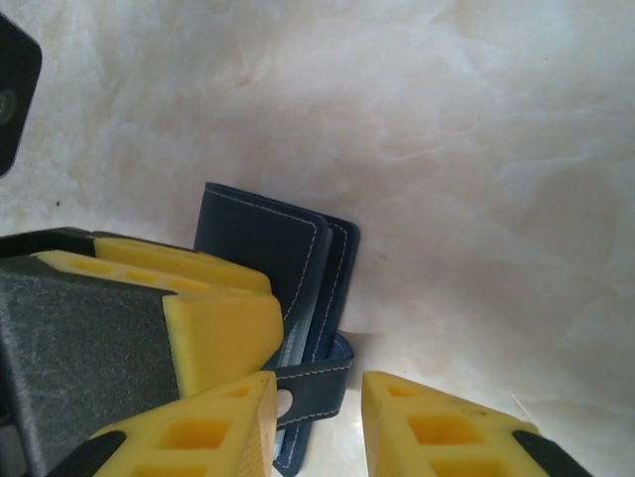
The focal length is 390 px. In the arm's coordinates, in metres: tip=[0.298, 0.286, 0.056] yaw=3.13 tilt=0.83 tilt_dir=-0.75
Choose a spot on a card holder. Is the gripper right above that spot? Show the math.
Card holder: pixel (305, 248)
Where the gripper would land: (406, 357)
Offset right in the picture ~ -0.030 m
Offset up in the picture ~ 0.037 m
Picture right, in the arm's axes = (cos(yaw), sin(yaw)) = (cos(3.13), sin(3.13)) = (-1.000, 0.012)
Picture up, in the arm's axes = (-sin(yaw), cos(yaw)) = (-0.012, -1.000)
Move = offset right * picture right + offset up * picture up = -0.030 * (-1.000, 0.012) + 0.037 * (-0.012, -1.000) = (0.030, -0.037) m
Target = tip + move = (0.298, 0.286) + (0.030, -0.037) = (0.328, 0.249) m
Distance to move = sqrt(0.030**2 + (-0.037)**2) = 0.048 m
Lined up (within 0.02 m)? 0.048 >= 0.02, so no
